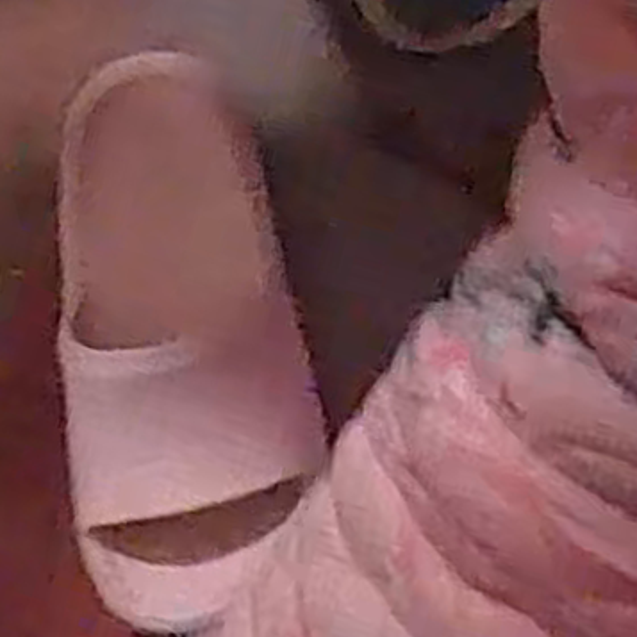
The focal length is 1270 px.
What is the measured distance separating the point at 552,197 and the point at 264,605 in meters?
0.14

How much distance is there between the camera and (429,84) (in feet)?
2.04

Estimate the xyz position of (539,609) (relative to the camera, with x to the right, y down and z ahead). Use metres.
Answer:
(0.047, 0.061, 0.284)

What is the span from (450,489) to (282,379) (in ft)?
0.83

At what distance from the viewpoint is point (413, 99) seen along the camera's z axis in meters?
0.62

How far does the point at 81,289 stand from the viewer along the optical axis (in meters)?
0.54

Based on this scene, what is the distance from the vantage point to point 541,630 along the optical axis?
28.5cm

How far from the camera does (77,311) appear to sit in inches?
21.17

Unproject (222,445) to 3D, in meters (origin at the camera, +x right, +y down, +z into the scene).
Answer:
(-0.039, 0.051, 0.520)

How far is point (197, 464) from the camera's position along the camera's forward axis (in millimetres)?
518

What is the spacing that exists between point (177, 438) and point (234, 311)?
0.206 feet

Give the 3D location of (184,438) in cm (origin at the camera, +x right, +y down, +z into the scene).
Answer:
(-5.4, 4.8, 52.0)

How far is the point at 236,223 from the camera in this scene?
1.879ft

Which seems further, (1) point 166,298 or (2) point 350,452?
(1) point 166,298

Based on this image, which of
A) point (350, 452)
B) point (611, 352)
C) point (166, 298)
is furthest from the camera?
point (166, 298)

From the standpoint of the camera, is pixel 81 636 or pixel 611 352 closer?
pixel 611 352

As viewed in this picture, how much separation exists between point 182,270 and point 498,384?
11.17 inches

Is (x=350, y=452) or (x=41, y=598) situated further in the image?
(x=41, y=598)

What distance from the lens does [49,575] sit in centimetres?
56.4

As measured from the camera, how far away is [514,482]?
281mm

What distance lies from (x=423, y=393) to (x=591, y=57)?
0.09 meters

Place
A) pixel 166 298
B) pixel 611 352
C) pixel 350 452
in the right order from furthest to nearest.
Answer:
pixel 166 298, pixel 350 452, pixel 611 352

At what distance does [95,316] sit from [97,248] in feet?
0.11
